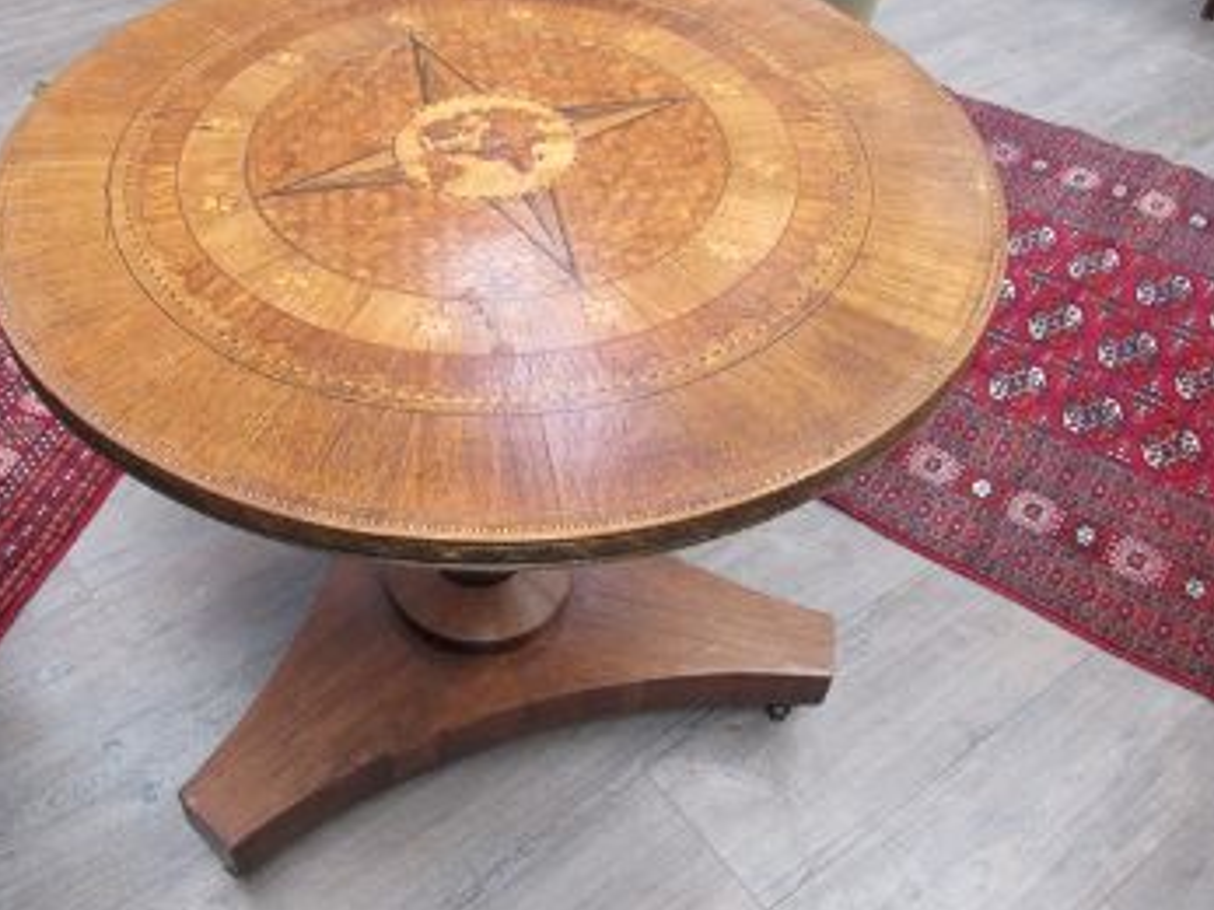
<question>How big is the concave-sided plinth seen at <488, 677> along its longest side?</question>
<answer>End to end, the concave-sided plinth seen at <488, 677> spans about 0.76 m.</answer>
